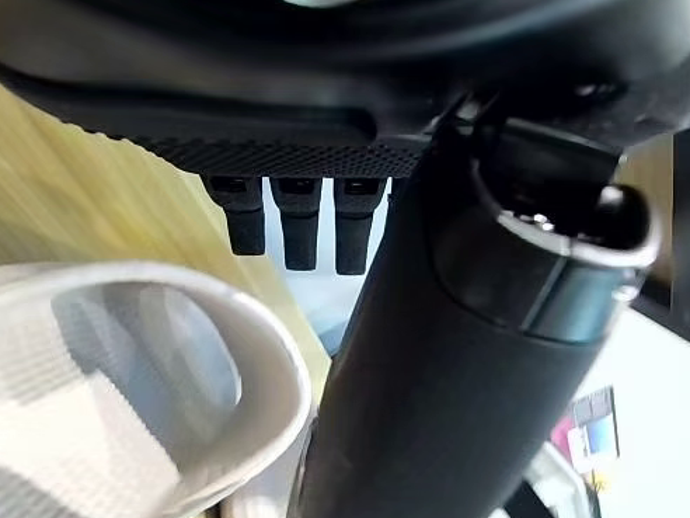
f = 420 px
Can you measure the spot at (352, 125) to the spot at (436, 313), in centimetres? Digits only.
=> 3.0
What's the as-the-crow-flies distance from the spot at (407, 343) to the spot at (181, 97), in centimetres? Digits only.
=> 4.8
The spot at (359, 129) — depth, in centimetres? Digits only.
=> 6.2
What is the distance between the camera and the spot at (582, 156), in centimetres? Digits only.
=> 5.6
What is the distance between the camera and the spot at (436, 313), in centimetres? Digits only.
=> 6.2
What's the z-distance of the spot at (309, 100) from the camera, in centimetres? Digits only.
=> 5.7
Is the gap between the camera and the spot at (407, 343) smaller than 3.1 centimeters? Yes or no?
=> No
